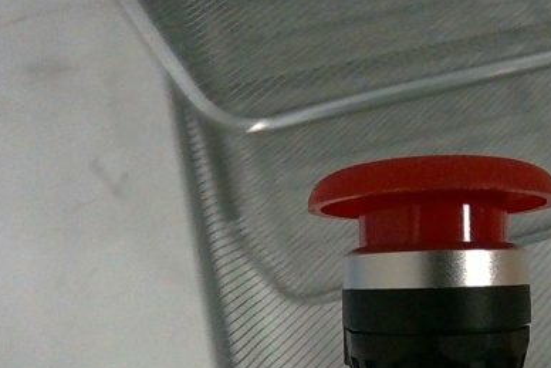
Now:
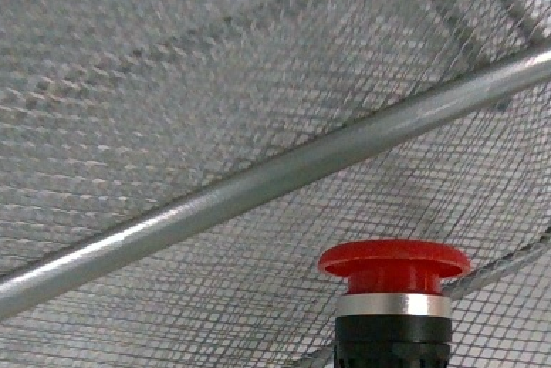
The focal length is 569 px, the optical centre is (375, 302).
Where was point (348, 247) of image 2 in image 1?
moved
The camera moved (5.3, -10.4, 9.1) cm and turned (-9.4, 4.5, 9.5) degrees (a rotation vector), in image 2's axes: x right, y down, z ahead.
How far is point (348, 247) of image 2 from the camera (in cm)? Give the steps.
Match in image 1: it moved, so can't triangulate
Depth by eye ≈ 13.5 cm
